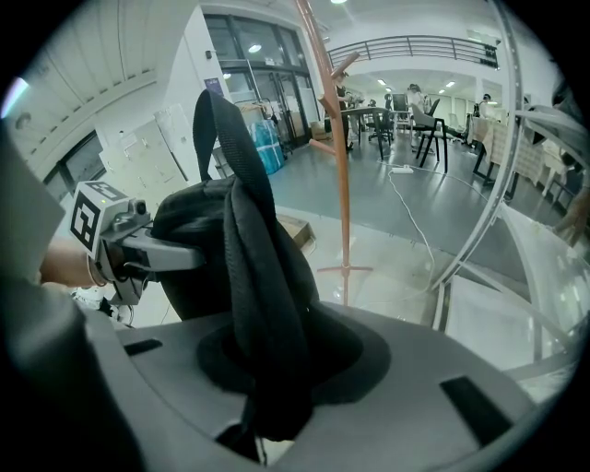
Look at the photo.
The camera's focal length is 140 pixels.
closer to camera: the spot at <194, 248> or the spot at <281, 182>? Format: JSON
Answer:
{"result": "spot at <194, 248>"}
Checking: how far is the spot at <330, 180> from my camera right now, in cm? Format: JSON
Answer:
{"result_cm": 150}
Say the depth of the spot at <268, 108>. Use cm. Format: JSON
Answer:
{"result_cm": 272}
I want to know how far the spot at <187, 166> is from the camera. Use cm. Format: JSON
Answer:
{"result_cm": 163}
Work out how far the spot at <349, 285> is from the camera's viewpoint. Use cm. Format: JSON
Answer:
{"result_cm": 67}
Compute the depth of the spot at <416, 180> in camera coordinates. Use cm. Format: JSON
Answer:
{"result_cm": 107}
